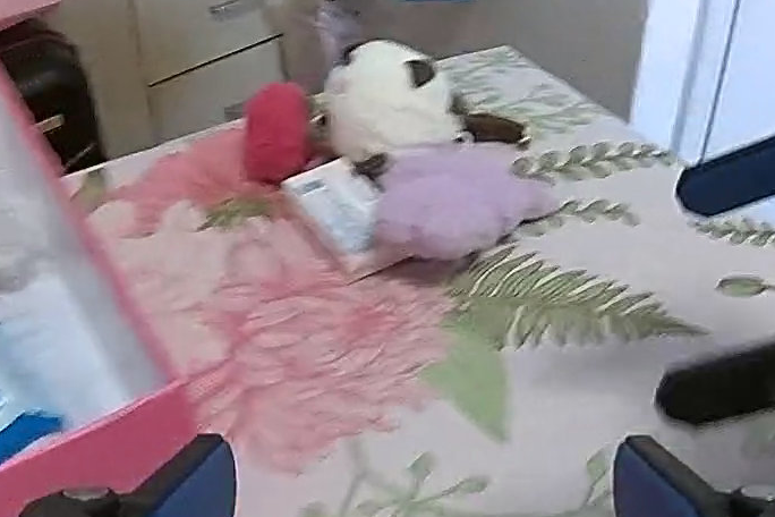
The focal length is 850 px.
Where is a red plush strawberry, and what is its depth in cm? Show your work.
Location: (277, 127)
Endpoints: (272, 83), (282, 181)
Apparent size = sqrt((282 - 272)**2 + (181 - 83)**2) = 99 px
Real size ~ 5.7 cm
Distance = focal length * real size / apparent size = 850 * 5.7 / 99 = 48.9 cm
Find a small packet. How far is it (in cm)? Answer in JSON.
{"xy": [339, 212], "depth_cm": 44.9}
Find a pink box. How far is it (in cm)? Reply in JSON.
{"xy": [112, 280], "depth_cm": 28.5}
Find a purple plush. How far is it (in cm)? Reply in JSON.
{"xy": [458, 206], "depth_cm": 40.8}
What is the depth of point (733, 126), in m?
1.05
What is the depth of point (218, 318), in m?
0.42
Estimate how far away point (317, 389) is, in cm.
38.5
